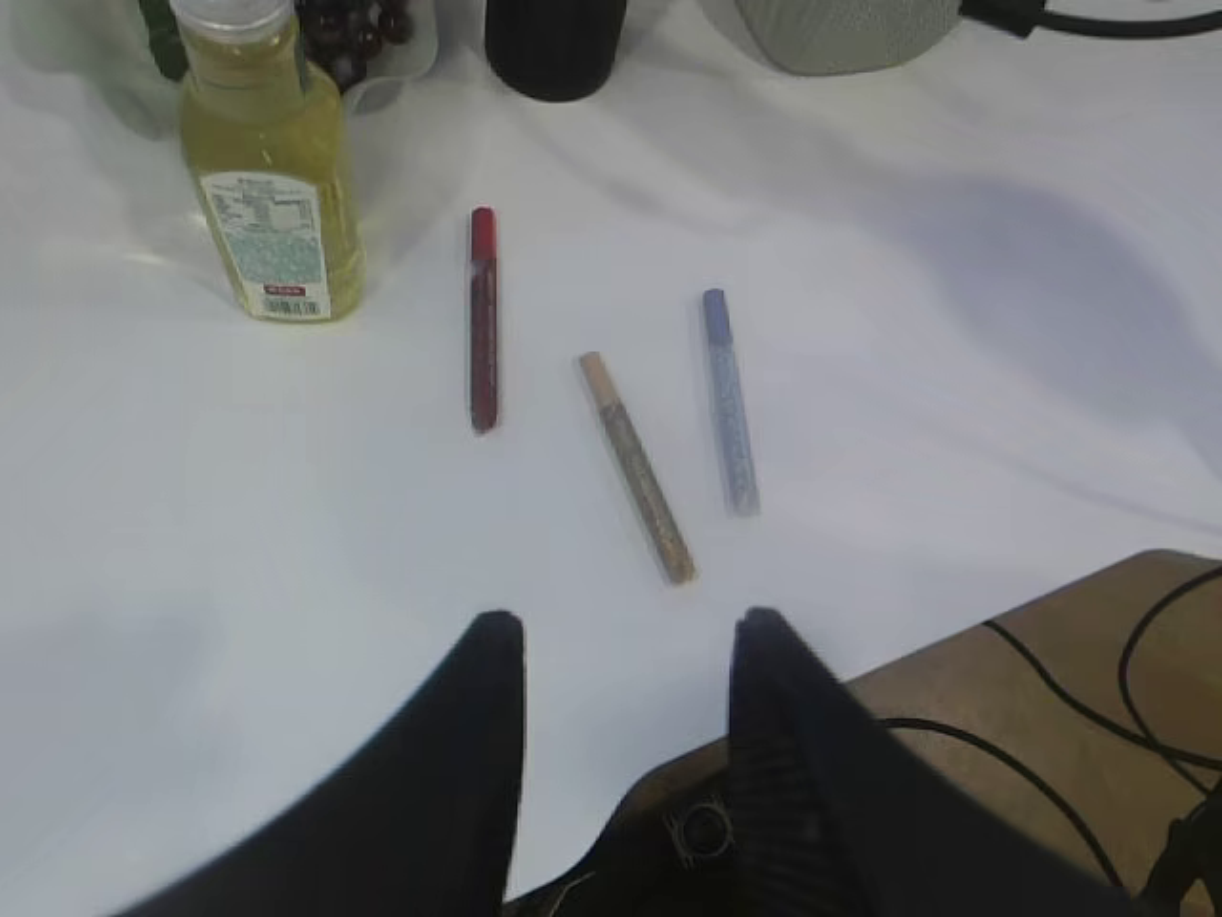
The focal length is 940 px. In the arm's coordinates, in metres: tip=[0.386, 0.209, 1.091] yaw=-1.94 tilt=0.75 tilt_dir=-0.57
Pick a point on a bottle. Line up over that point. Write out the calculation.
Bottle: at (270, 172)
Where the gripper would land: (487, 750)
Error right in the image ≈ -0.102 m
Error up in the image ≈ 0.208 m
Image right, in the arm's axes = (cos(yaw), sin(yaw)) = (cos(-1.94), sin(-1.94)) = (-0.361, -0.933)
Image up, in the arm's axes = (-sin(yaw), cos(yaw)) = (0.933, -0.361)
Move = error right × image right + error up × image up = -0.102 × (-0.361, -0.933) + 0.208 × (0.933, -0.361) = (0.231, 0.020) m
New position = tip + move = (0.386, 0.209) + (0.231, 0.020) = (0.617, 0.229) m
Length of the move = √(0.231² + 0.020²) = 0.232 m
Lined up before the move (within 0.02 m)? 0.232 ≥ 0.02, so no
